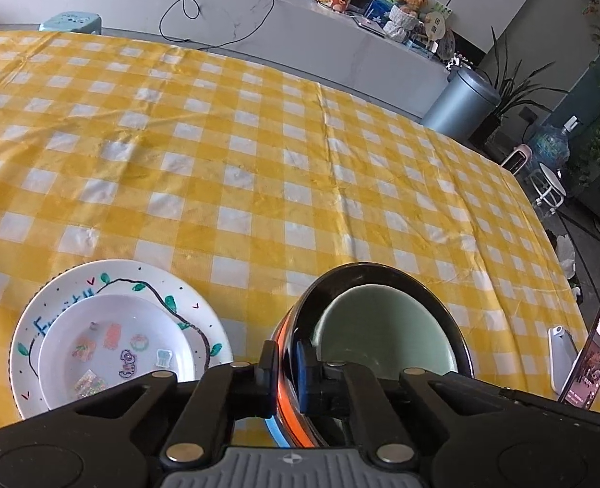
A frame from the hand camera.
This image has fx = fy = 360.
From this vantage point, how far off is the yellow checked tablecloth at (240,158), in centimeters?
34.9 cm
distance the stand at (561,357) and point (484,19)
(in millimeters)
1783 mm
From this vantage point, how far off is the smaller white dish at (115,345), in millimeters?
185 mm
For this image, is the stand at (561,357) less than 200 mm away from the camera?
No
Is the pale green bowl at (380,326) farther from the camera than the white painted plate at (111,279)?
No
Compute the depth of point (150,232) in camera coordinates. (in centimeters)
25.8 cm
